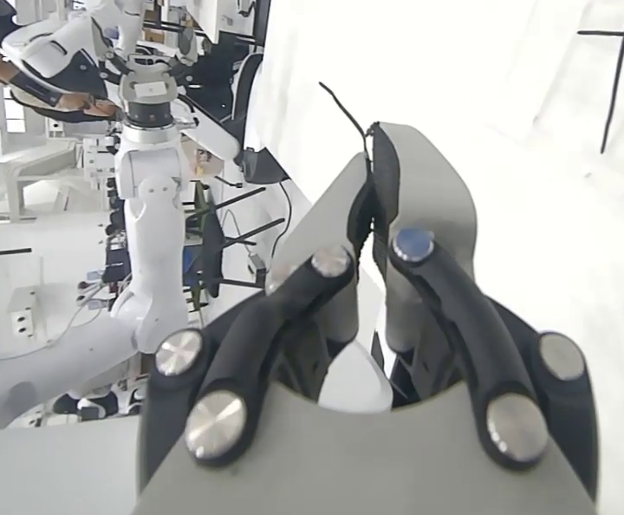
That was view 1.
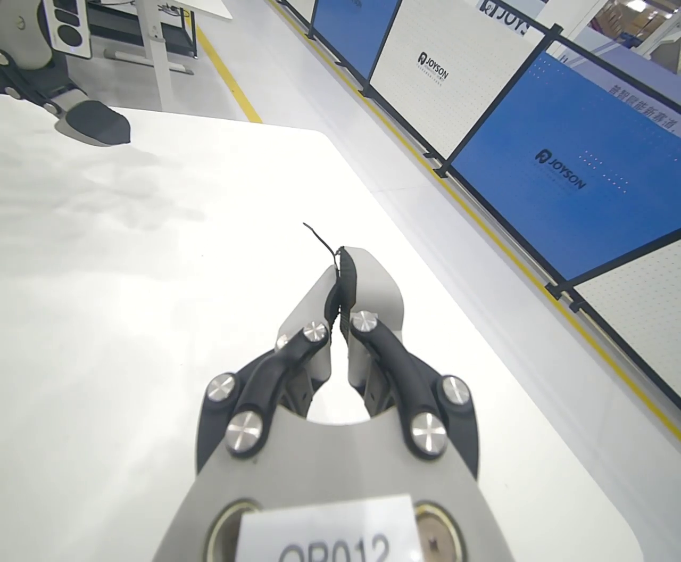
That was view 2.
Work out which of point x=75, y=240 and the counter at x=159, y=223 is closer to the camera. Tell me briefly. point x=75, y=240
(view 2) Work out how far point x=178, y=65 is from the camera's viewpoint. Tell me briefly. Point x=178, y=65 sits about 168 centimeters away.
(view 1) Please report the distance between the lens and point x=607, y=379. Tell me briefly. Looks like 22 centimeters.
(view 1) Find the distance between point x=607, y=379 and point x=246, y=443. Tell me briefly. That's roughly 24 centimeters.
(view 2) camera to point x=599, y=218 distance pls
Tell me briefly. About 161 centimeters from the camera.
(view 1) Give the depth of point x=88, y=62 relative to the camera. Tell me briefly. Depth: 163 centimeters.
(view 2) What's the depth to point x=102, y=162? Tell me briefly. Its depth is about 34 centimeters.
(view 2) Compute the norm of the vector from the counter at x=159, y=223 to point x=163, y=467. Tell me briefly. I get 28 centimeters.
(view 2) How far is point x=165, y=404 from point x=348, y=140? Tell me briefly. The distance is about 214 centimeters.
